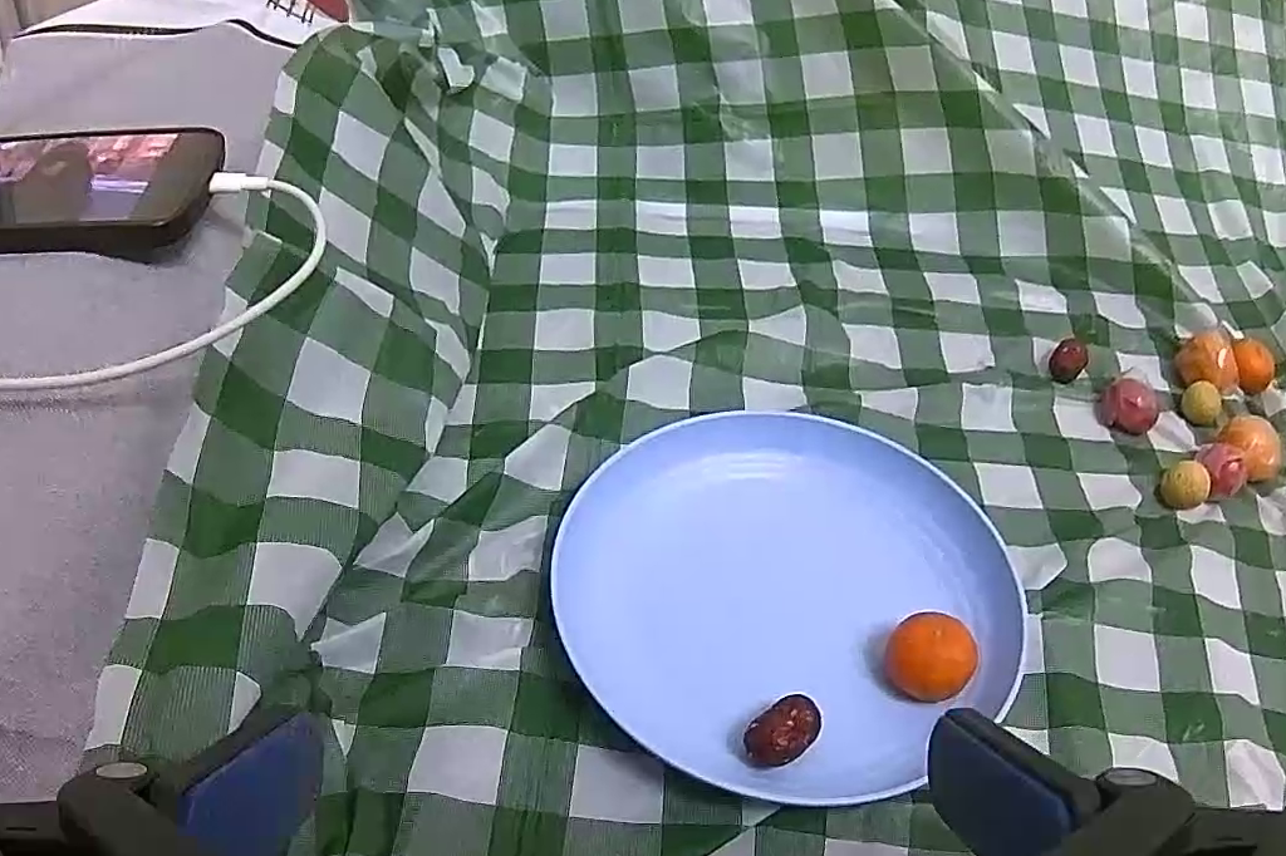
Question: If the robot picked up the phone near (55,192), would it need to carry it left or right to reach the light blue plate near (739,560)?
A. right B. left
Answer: A.

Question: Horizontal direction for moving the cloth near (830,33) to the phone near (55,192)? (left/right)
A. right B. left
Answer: B.

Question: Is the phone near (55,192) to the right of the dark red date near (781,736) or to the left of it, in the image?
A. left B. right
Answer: A.

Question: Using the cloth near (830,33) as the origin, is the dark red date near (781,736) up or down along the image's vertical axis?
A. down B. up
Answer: A.

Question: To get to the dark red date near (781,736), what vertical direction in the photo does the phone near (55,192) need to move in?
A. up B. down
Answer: B.

